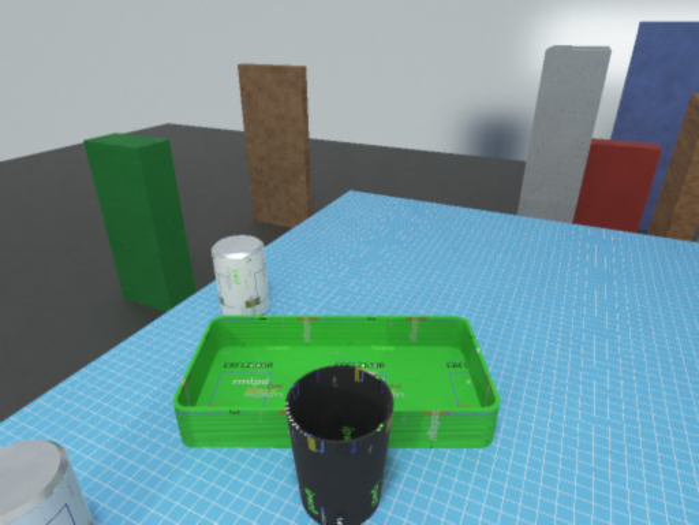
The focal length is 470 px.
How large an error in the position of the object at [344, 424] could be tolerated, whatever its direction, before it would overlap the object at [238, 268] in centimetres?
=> 27.2
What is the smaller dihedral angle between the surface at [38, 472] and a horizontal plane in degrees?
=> 0
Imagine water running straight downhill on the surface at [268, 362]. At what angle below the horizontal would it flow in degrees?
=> 0
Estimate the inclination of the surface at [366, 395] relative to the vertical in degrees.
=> 4
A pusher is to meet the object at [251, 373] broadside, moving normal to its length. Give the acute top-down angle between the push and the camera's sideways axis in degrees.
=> 90
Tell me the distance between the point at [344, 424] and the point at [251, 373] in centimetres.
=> 17.5
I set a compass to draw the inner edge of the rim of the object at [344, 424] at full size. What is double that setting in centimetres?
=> 8.6
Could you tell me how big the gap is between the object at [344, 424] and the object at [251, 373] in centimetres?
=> 0.8
